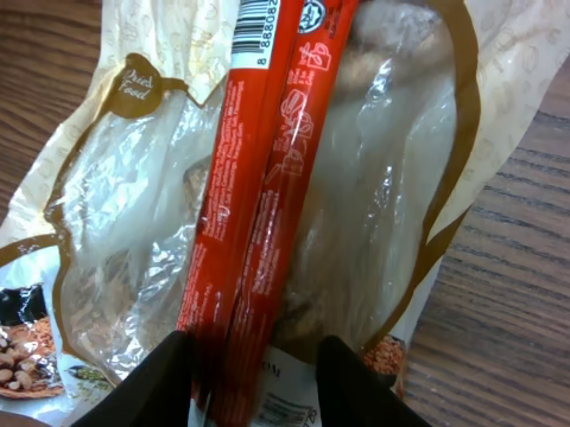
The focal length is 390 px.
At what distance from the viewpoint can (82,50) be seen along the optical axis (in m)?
0.14

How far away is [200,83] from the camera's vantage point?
0.11 metres

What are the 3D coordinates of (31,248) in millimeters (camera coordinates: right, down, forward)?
(-86, 12, 124)

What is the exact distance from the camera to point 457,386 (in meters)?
0.12

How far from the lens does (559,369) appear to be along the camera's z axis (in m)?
0.11

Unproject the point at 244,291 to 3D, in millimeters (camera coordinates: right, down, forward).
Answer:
(-10, 18, 88)

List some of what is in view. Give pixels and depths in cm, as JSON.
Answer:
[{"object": "red stick", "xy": [261, 203], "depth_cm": 8.7}]

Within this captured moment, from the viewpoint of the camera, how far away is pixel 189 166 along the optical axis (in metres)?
0.11

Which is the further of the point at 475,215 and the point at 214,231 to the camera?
the point at 475,215

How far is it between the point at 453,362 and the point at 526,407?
2.1 cm

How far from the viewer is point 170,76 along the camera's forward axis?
116mm

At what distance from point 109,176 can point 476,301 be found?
119mm

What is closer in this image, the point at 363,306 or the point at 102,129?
the point at 363,306

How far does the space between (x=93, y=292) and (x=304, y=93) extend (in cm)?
8.6

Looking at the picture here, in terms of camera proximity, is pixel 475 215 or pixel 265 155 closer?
pixel 265 155

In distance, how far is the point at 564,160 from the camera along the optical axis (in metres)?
0.11

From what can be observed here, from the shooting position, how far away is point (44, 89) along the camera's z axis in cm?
14.9

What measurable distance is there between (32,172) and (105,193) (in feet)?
0.09
